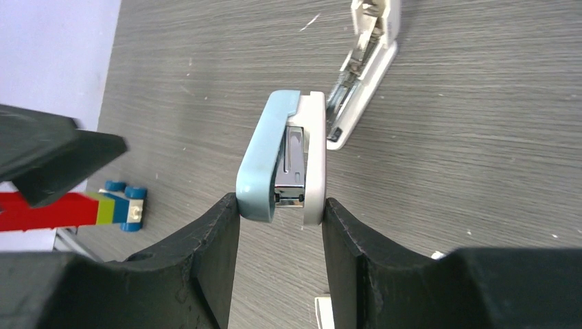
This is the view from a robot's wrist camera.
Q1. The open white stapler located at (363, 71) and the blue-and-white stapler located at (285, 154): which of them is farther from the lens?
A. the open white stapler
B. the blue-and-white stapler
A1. A

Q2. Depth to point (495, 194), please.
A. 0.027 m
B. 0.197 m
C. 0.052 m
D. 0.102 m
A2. B

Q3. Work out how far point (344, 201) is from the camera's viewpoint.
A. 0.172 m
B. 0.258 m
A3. B

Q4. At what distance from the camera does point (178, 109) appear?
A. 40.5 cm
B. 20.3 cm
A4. A

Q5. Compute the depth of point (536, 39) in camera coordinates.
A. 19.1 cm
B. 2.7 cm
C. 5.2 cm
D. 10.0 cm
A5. A

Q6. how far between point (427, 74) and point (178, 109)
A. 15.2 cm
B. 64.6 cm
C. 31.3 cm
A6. C

